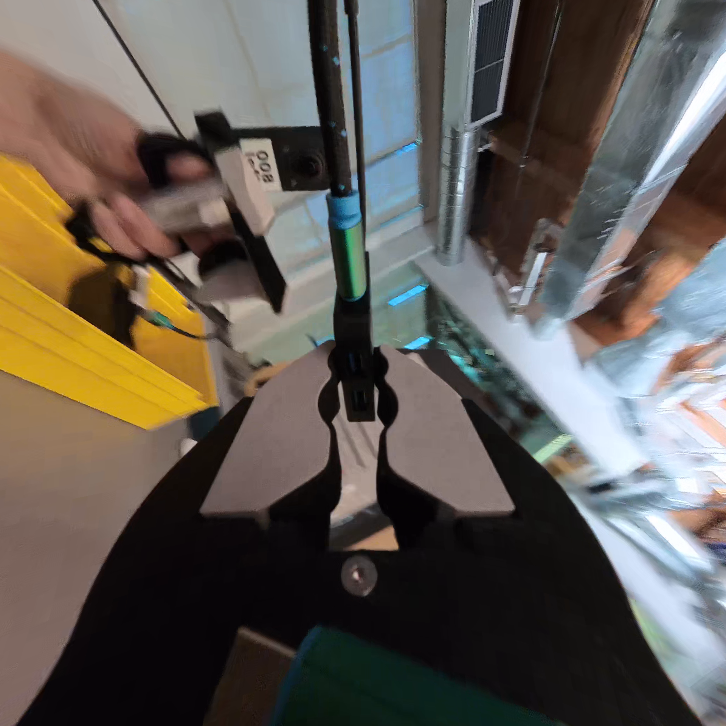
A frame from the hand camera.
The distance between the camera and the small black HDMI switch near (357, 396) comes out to 13 cm.
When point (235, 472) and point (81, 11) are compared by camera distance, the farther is point (81, 11).
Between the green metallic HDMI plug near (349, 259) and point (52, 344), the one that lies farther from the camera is point (52, 344).
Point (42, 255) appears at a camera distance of 39 cm.
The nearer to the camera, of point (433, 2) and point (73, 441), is point (73, 441).
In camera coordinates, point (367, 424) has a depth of 50 cm.
